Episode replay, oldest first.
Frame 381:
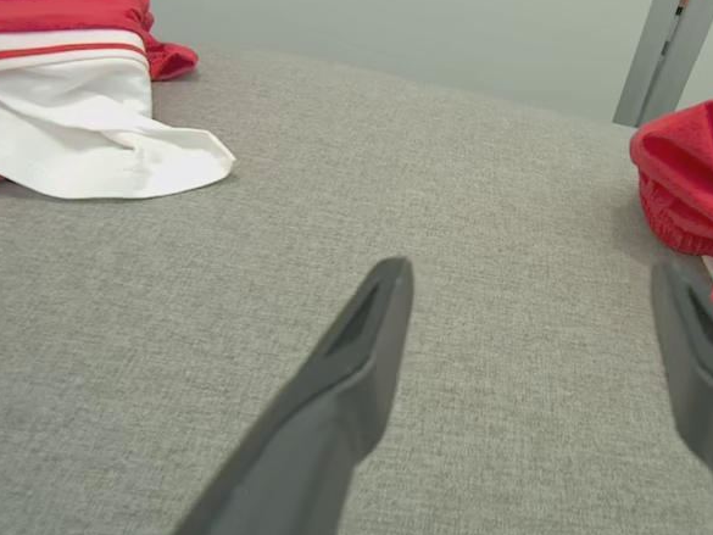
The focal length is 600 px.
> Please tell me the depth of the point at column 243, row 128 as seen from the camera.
13.8 inches
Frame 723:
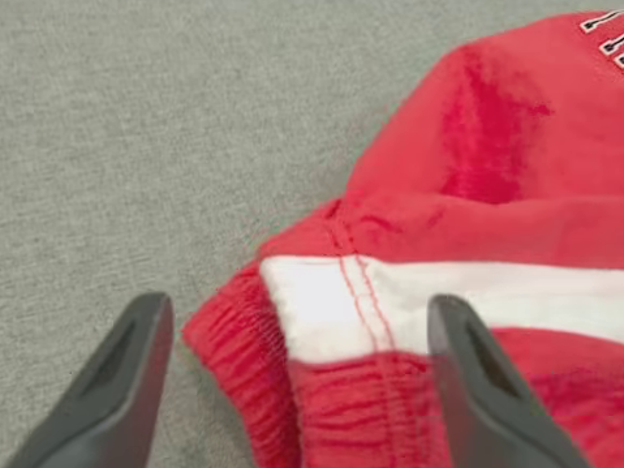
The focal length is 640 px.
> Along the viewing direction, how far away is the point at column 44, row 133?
8.1 inches
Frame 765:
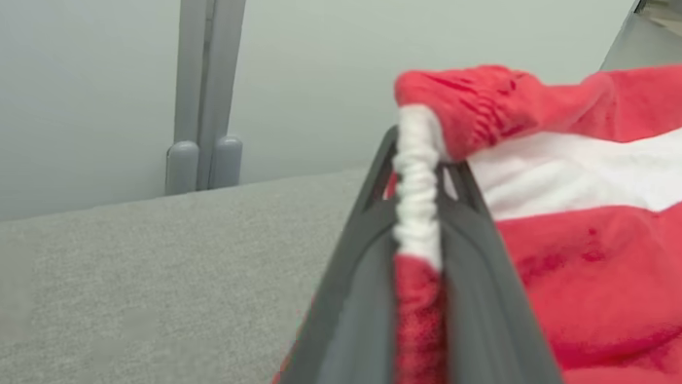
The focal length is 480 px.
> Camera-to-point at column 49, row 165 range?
25.6 inches
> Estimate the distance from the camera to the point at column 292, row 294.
15.1 inches
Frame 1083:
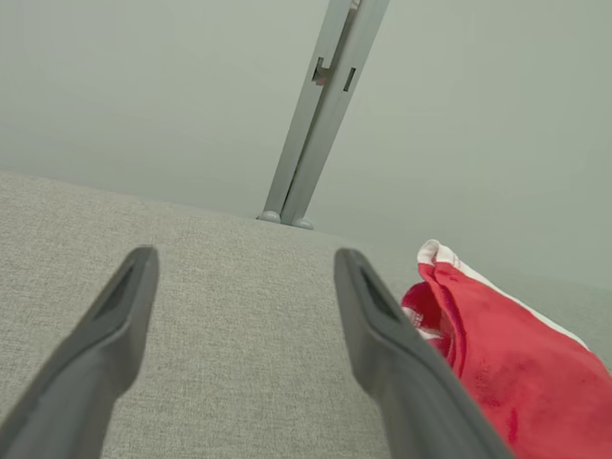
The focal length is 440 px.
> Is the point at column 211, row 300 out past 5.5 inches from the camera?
yes
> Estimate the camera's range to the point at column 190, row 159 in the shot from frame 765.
29.0 inches
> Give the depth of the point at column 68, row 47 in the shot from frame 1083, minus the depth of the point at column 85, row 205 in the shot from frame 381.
10.4 inches
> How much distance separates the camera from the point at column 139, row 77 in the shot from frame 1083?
23.5 inches
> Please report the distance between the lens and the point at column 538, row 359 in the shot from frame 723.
5.2 inches
